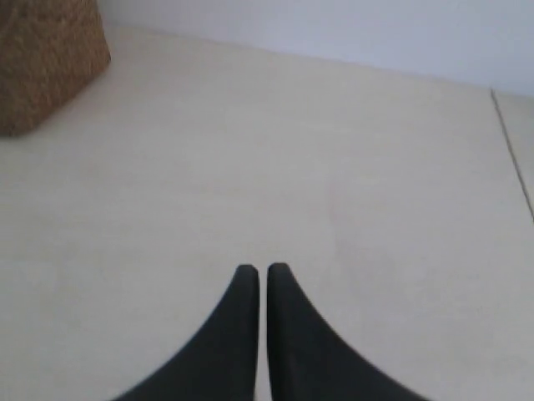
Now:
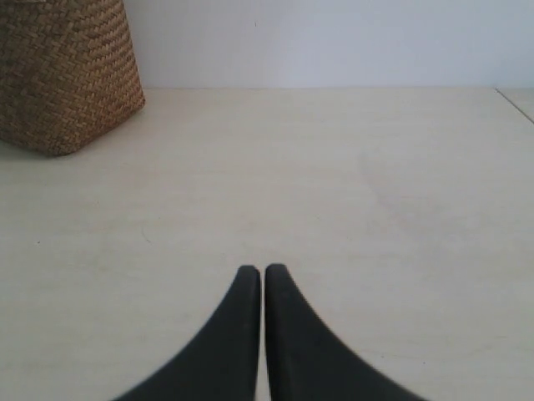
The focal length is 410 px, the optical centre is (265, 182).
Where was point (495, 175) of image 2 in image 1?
[454, 224]
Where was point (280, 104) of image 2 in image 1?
[263, 82]
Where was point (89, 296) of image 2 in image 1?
[45, 343]
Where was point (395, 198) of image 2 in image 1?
[354, 245]
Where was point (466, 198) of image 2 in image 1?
[420, 253]
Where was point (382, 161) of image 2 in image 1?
[352, 190]
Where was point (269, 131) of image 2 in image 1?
[245, 126]
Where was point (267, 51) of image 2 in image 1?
[257, 16]
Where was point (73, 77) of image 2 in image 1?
[23, 67]
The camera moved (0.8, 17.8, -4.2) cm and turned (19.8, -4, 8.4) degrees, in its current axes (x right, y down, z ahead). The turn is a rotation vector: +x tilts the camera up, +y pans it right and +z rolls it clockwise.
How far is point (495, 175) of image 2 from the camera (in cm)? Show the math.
Match in image 1: (454, 224)
Lens distortion: small
Without the rotation = (454, 224) rotated by (-19.8, 4, -8.4) degrees = (526, 347)
Disparity in y = 347 - 175 = 172 px
Pixels from centre = 347 - 182 = 165 px
Depth = (focal length * move down - pixels from centre * move ahead) / disparity = (410 * 17.8 - 165 * (-4.2)) / 172 = (7298 - (-693)) / 172 = 7991 / 172 = 46.5 cm
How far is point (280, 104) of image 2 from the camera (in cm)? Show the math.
Match in image 1: (263, 82)
Lens distortion: small
Without the rotation = (263, 82) rotated by (-19.8, 4, -8.4) degrees = (288, 225)
Disparity in y = 225 - 104 = 121 px
Pixels from centre = 225 - 182 = 43 px
Depth = (focal length * move down - pixels from centre * move ahead) / disparity = (410 * 17.8 - 43 * (-4.2)) / 121 = (7298 - (-180.6)) / 121 = 7478.6 / 121 = 61.8 cm
